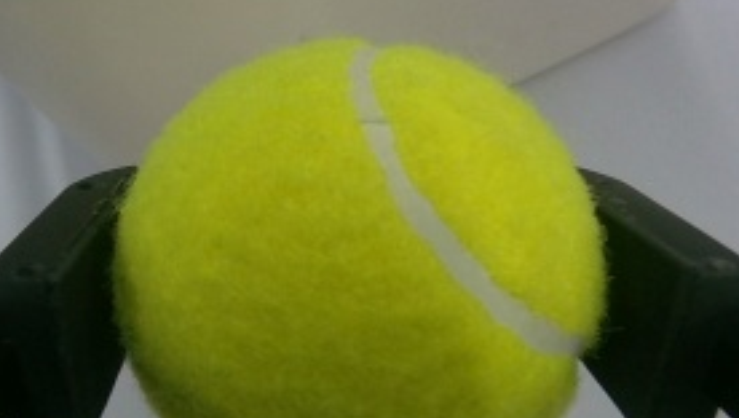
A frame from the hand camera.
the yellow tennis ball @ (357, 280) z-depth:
6.5 centimetres
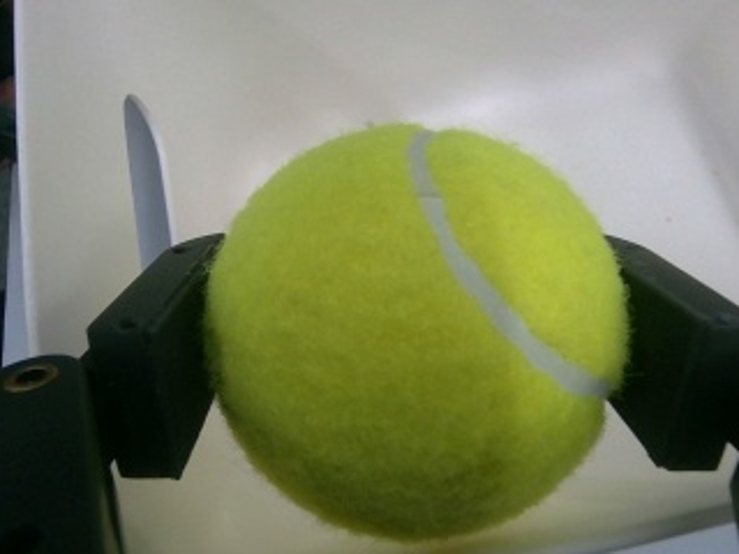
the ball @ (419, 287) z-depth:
6.6 centimetres
